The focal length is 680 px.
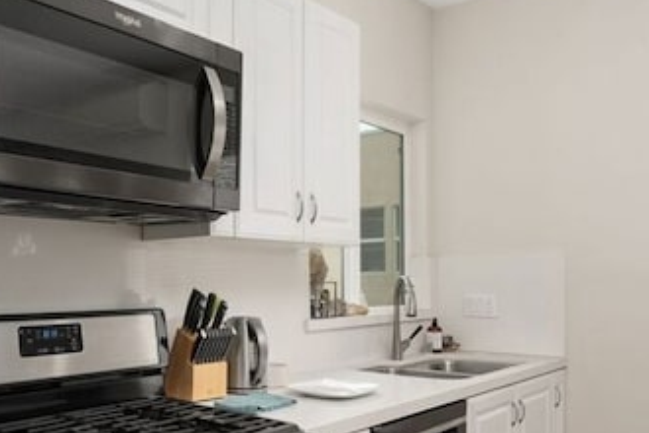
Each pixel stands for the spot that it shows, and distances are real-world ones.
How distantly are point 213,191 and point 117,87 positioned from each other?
367 millimetres

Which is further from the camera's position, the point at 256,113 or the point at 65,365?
the point at 256,113

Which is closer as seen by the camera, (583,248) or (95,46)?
(95,46)

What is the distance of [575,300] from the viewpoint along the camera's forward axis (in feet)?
10.5

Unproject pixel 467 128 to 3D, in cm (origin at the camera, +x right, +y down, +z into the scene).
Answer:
(70, -43, 359)

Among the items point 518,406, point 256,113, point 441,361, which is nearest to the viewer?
point 256,113

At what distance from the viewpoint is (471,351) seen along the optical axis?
3.44 metres

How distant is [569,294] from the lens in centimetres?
322

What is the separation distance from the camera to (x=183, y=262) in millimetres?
2151

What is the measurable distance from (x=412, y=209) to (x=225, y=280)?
154 cm

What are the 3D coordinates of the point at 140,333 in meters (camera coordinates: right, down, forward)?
(-0.52, 0.33, 1.85)

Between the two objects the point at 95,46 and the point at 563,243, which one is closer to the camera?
the point at 95,46

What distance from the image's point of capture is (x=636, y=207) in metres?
3.10

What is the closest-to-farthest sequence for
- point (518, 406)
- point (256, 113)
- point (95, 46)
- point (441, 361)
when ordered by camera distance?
point (95, 46), point (256, 113), point (518, 406), point (441, 361)

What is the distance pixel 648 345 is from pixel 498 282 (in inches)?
27.0

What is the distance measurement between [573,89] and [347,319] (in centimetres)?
148

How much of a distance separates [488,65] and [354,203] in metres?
1.45

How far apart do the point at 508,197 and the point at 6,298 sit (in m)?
2.48

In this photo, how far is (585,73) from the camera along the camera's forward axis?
10.7 feet

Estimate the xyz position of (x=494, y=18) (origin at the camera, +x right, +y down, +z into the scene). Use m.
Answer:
(0.81, -0.96, 3.55)

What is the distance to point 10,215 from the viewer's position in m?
1.63

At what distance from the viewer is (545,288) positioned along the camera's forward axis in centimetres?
328

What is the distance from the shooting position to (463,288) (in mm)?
3518
